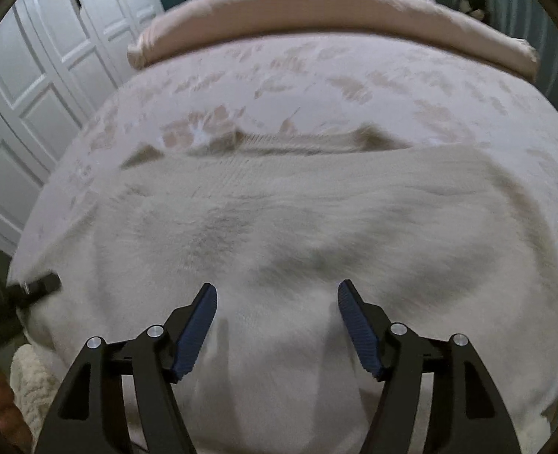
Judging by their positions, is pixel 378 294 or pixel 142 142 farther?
pixel 142 142

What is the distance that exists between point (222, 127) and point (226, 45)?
454mm

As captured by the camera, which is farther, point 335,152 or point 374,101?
point 374,101

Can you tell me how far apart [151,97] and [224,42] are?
1.109 ft

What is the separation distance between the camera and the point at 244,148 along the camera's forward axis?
9.21 inches

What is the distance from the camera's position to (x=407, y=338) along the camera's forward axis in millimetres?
68

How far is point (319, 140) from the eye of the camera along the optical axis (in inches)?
8.77

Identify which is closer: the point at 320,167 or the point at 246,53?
the point at 320,167

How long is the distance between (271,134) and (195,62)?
17.42 inches

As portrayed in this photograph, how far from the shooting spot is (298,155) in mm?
214

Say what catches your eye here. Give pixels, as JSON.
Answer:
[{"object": "cream knitted garment", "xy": [295, 221]}]

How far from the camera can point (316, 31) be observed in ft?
1.520

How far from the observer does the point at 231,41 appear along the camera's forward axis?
0.515m

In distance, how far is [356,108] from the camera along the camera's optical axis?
24.8 cm

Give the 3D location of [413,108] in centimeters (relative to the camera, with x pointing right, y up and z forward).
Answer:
(18.1, 15.9, 24.0)

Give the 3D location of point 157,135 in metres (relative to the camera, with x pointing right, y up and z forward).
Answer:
(-0.183, 0.139, 0.292)

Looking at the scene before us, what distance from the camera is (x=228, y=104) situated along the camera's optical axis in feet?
0.969

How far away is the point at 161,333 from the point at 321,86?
1.122ft
